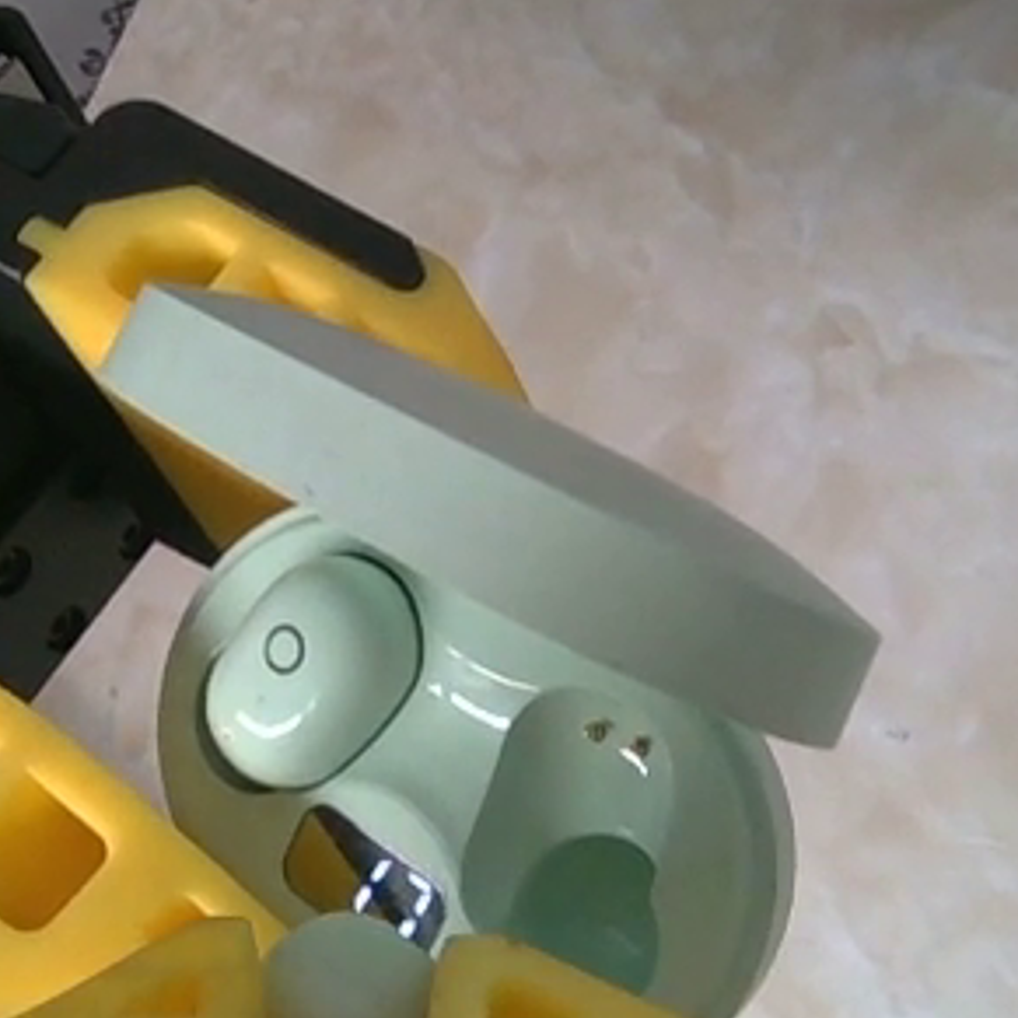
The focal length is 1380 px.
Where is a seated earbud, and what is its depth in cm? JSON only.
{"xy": [313, 680], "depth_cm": 11.5}
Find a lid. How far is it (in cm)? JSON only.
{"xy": [428, 463], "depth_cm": 8.0}
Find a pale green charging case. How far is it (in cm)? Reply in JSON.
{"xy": [474, 690], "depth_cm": 11.4}
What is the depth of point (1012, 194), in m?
0.360
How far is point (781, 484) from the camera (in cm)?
38.2
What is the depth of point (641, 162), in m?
0.433
